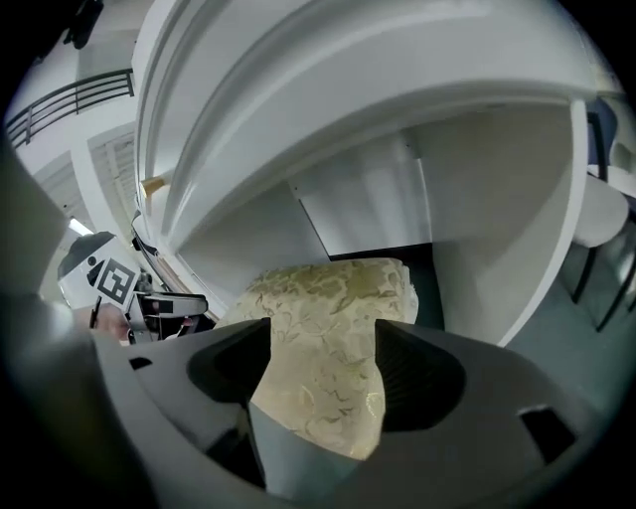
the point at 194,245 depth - 35.2 cm.
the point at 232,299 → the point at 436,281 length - 84.8 cm.
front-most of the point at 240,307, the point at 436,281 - The point at 240,307.
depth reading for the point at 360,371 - 12.3 cm.
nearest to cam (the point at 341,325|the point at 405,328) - The point at 405,328.
